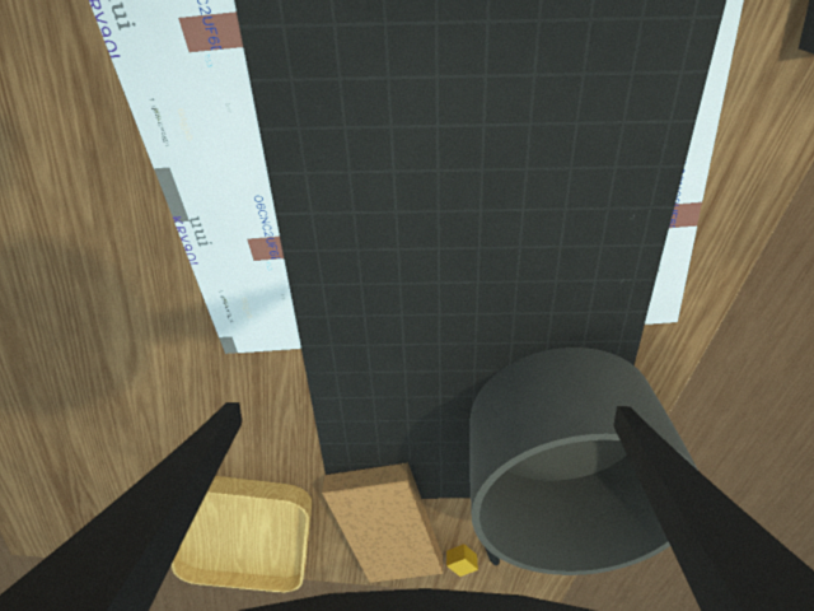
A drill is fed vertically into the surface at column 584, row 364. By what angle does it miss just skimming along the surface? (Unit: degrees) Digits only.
4

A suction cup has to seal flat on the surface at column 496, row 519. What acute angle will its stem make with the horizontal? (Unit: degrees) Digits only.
2

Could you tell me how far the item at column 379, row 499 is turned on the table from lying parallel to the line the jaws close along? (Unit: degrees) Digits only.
77

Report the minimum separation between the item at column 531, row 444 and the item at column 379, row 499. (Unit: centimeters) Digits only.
6

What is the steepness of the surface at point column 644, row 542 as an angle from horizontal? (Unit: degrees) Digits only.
89

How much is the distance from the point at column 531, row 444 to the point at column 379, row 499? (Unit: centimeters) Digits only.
17

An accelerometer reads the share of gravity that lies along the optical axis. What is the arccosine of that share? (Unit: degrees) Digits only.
35

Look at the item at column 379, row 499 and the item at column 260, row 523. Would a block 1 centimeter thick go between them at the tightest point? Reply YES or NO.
YES

